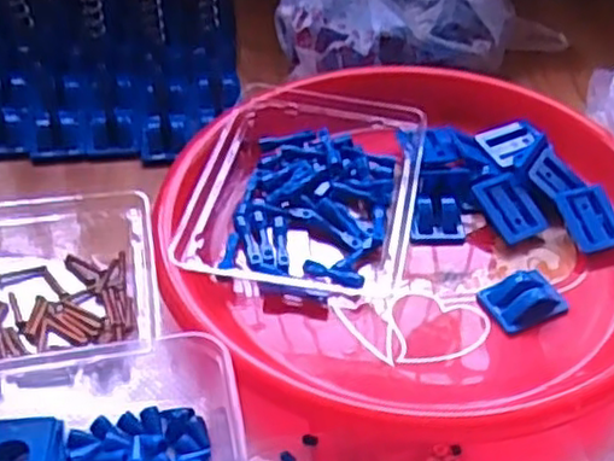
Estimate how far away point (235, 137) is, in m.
0.47
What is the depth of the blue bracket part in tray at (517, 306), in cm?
45.4
